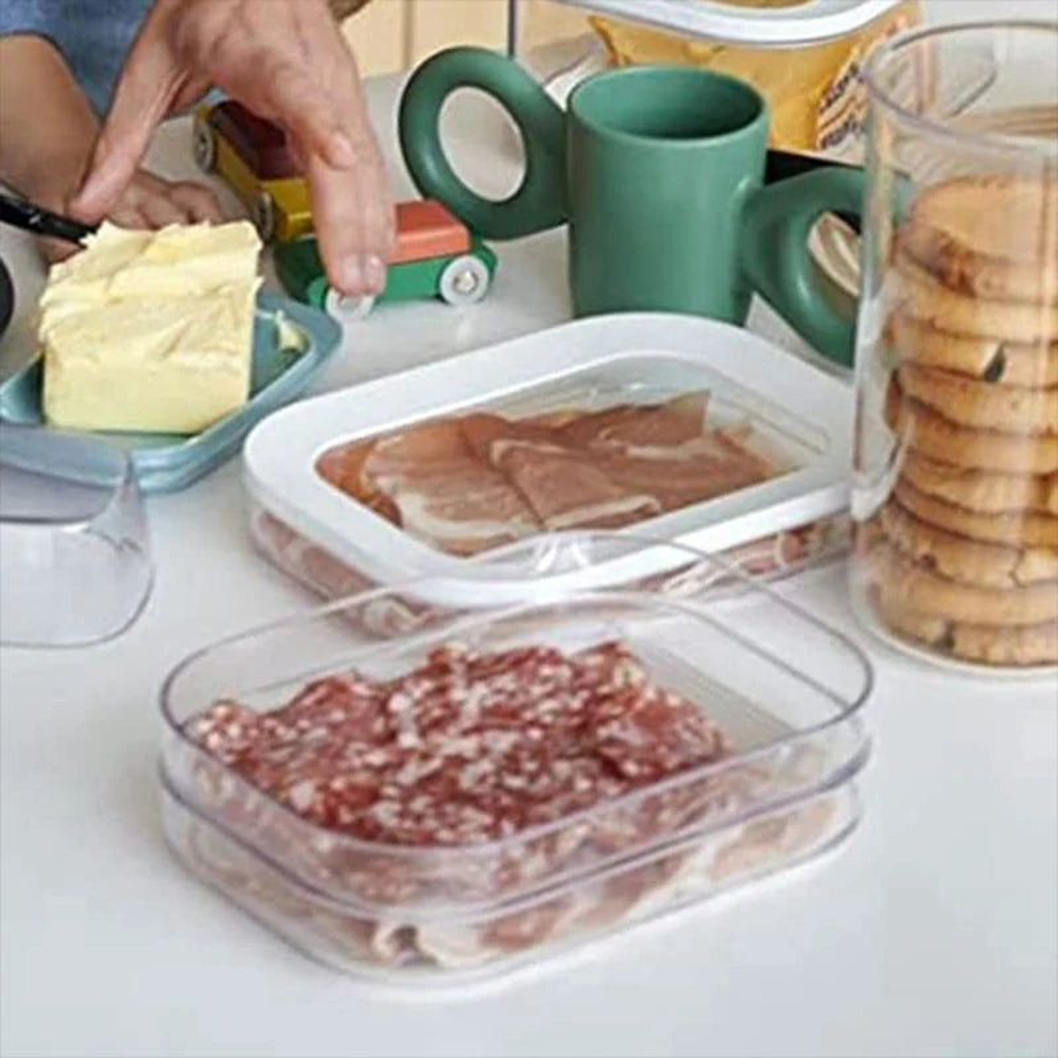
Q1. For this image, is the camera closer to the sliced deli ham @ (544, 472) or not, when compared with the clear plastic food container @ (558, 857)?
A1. no

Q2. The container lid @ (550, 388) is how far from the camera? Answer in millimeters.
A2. 1309 millimeters

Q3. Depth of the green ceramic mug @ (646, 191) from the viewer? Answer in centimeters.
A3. 133.6 centimeters

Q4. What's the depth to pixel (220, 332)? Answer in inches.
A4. 50.6 inches

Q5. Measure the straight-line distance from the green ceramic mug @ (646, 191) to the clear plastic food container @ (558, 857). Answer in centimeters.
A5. 32.0 centimeters

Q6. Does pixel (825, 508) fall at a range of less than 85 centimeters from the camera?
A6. no

